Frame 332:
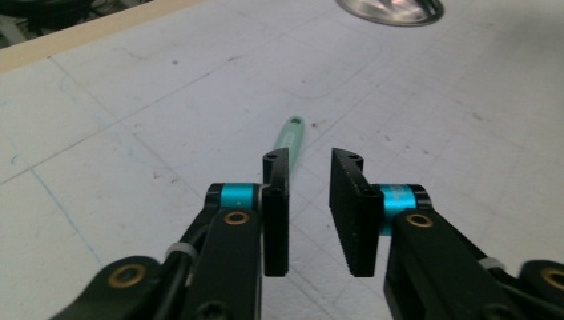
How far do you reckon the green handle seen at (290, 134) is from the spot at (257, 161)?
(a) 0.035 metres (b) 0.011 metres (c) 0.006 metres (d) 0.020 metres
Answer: (a)
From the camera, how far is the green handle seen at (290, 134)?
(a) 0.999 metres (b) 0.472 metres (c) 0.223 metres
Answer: (c)
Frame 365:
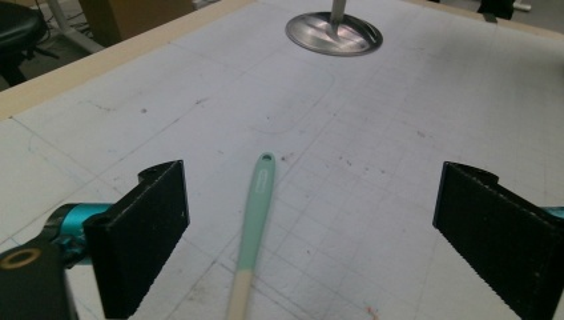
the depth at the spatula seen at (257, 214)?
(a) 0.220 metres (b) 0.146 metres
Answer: (a)
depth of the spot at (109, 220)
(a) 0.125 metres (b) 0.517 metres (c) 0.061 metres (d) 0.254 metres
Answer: (c)
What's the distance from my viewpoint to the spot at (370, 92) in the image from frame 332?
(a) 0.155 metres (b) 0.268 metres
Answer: (b)
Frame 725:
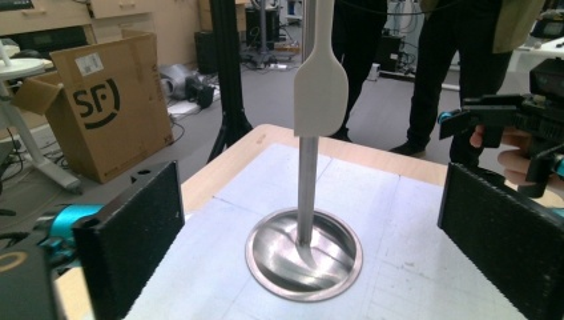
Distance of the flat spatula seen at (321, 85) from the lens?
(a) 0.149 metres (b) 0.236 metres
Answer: (b)
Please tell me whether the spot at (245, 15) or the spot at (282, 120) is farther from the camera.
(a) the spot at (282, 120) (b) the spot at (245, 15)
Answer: (b)
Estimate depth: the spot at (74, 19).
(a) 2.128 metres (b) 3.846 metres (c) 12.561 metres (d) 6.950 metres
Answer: (a)
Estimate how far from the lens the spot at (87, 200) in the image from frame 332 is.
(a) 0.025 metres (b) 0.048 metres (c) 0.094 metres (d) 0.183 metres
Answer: (d)
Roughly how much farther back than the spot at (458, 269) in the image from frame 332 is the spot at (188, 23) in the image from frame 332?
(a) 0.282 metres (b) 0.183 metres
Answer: (a)
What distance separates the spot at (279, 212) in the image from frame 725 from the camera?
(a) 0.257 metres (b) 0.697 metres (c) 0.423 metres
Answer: (c)
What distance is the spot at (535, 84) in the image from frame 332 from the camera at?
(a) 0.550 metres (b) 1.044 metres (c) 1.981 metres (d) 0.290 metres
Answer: (d)
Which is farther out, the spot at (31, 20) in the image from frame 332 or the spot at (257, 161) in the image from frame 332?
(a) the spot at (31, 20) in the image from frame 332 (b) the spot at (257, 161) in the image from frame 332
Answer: (a)
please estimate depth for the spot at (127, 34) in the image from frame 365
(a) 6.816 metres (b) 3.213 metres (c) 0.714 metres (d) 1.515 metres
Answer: (d)
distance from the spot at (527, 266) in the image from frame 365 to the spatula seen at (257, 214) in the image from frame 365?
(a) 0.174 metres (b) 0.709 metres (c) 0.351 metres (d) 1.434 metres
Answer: (a)
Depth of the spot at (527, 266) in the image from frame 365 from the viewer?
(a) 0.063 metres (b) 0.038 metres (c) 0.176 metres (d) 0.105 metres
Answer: (a)
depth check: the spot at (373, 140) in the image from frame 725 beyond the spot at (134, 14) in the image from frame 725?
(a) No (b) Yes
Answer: (a)
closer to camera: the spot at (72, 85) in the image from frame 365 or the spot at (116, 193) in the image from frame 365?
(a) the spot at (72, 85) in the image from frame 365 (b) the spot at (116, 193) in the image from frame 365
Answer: (b)
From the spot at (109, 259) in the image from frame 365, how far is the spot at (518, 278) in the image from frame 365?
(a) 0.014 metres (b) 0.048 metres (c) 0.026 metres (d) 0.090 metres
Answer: (d)
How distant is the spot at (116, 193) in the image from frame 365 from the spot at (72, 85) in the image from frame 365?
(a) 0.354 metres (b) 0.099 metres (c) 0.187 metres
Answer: (c)
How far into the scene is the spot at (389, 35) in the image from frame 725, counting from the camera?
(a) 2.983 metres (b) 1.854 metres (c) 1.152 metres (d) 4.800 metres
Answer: (a)
